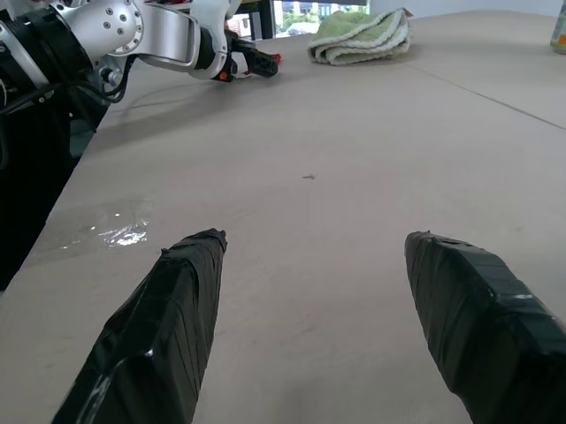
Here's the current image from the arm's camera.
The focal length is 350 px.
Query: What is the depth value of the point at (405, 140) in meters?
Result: 0.27 m.
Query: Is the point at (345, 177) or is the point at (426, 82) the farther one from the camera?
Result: The point at (426, 82).
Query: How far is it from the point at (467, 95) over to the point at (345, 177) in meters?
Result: 0.19 m.
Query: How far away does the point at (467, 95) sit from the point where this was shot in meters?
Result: 0.33 m.
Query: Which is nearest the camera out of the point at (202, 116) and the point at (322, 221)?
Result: The point at (322, 221).
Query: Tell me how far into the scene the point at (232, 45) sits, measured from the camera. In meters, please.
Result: 0.42 m.
